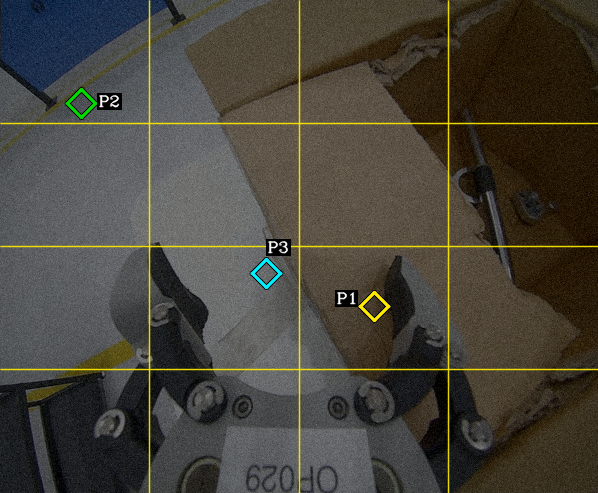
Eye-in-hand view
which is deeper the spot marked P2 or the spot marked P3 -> The spot marked P2
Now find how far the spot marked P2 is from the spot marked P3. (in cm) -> Approximately 256.4 centimeters
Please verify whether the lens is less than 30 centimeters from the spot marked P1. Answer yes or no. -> Yes
